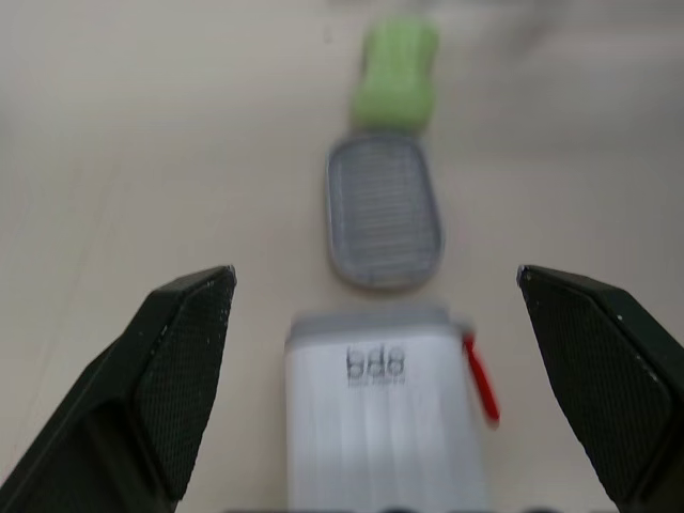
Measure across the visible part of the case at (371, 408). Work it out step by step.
Physical span ≈ 5.5 cm
Endpoints: (286, 411), (473, 406)
Span in the image = √((473 − 286)² + (411 − 406)²) = 187 px
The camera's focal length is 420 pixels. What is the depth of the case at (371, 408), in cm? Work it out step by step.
Depth = focal length × physical span ÷ span in the image = 420 × 5.5 ÷ 187 = 12.4 cm
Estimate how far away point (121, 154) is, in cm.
24.5
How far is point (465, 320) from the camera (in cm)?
16.1
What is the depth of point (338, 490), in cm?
11.4
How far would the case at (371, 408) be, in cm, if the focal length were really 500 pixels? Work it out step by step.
Depth = focal length × physical span ÷ span in the image = 500 × 5.5 ÷ 187 = 14.7 cm
